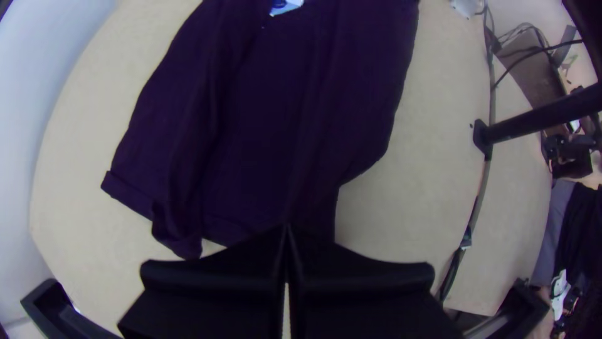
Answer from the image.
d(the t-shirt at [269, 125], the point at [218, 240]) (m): 0.130
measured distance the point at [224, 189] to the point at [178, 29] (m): 0.254
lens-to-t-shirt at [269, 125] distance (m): 0.222
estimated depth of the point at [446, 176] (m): 0.220
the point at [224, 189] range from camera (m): 0.216
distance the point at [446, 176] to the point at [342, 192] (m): 0.146
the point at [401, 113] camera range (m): 0.227
